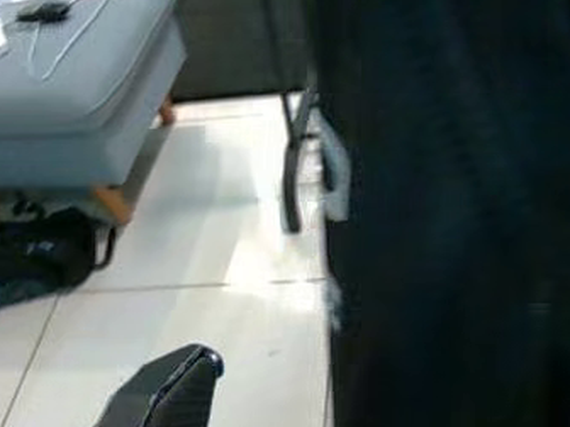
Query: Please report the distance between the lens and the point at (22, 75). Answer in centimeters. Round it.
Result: 119 centimeters
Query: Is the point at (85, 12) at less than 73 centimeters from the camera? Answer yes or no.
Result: no
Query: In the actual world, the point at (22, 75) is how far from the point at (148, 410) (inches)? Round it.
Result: 47 inches
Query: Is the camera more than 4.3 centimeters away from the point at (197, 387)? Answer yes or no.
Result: yes
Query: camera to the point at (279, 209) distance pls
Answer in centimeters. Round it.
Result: 134 centimeters
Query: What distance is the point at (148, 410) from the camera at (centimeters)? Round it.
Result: 8 centimeters
